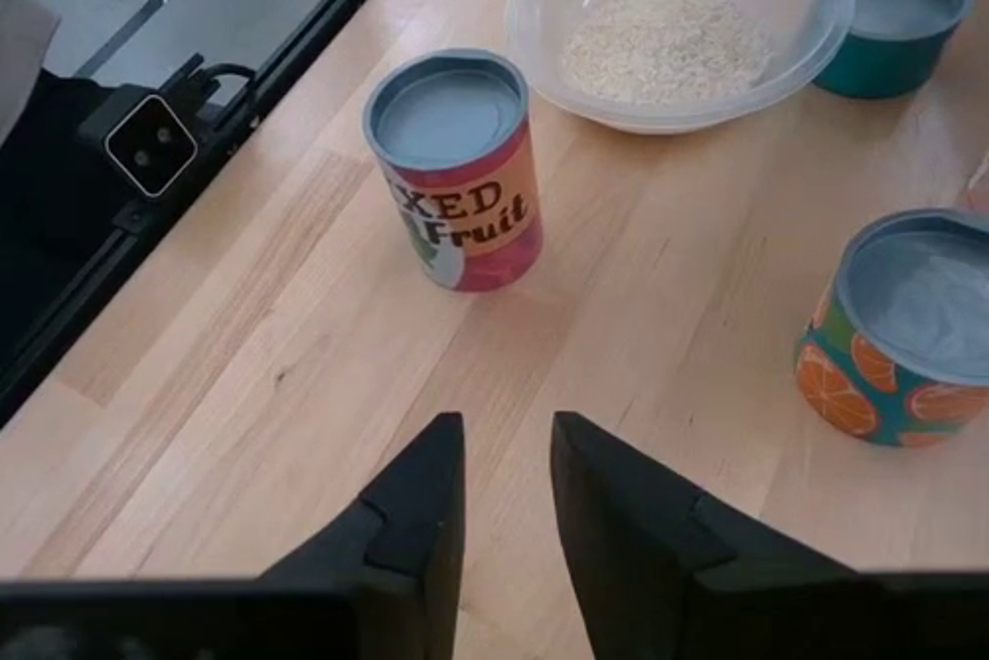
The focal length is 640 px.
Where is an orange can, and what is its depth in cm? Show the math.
Location: (940, 330)
Endpoints: (866, 228), (982, 407)
Size in the image = √((982 - 866)² + (407 - 228)²) = 213 px
Physical size ≈ 6.5 cm
Distance = focal length × physical size / size in the image = 640 × 6.5 / 213 = 19.5 cm
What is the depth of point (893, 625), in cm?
3.7
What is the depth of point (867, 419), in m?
0.219
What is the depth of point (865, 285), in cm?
20.8
